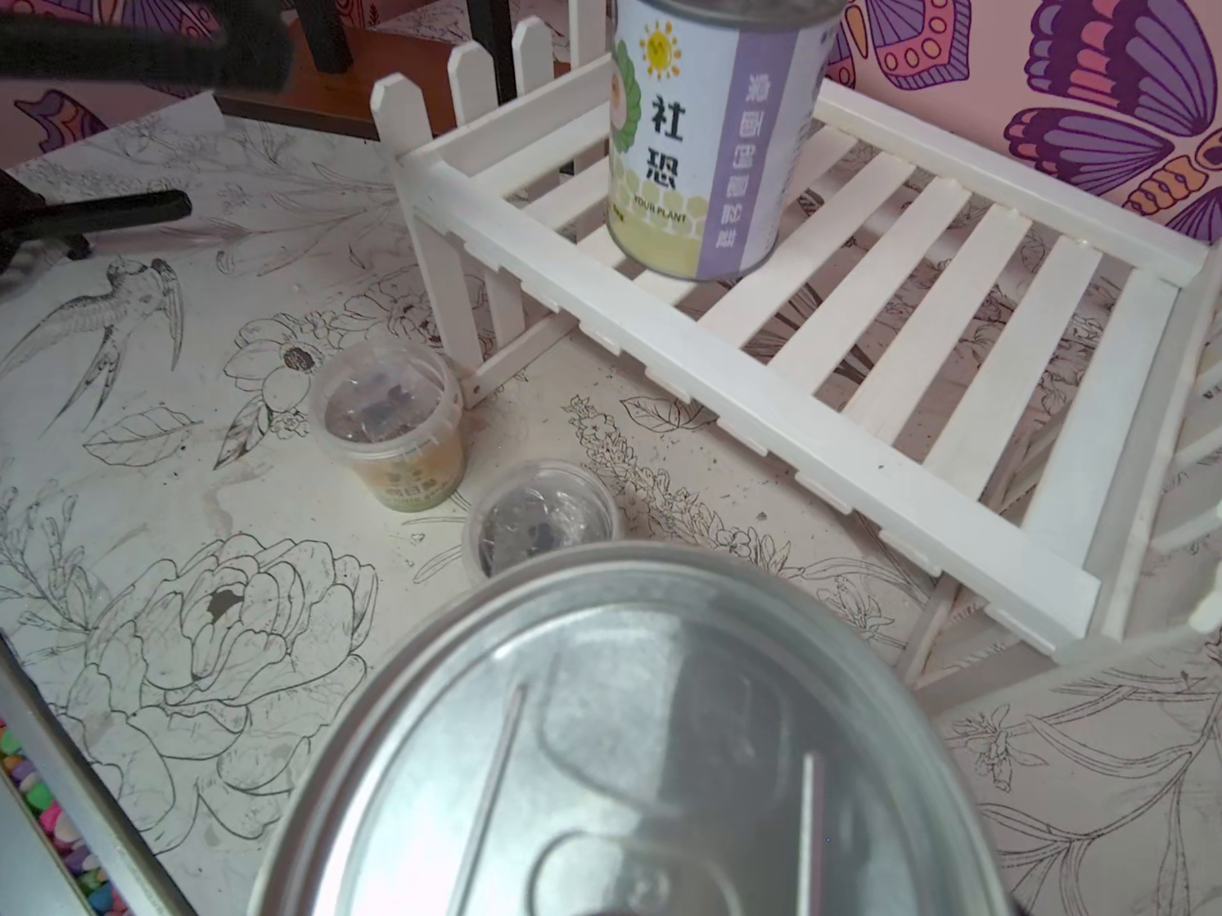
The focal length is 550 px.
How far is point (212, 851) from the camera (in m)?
0.228
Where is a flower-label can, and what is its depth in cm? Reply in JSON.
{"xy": [718, 76], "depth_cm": 16.3}
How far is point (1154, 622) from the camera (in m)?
0.134
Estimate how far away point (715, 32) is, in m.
0.155
